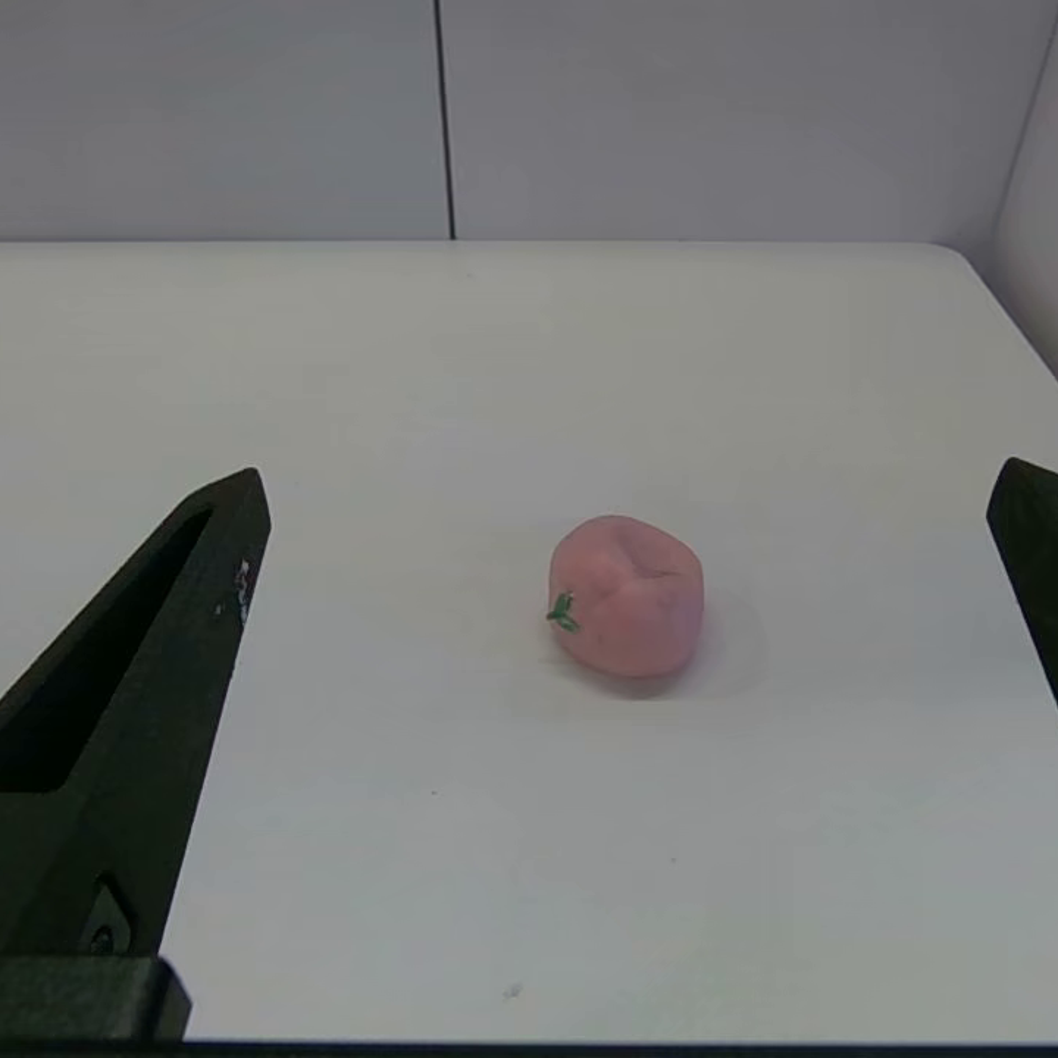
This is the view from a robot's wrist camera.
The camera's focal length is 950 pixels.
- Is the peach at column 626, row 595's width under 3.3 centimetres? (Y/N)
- N
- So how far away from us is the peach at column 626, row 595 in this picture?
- Looks like 30.8 centimetres.
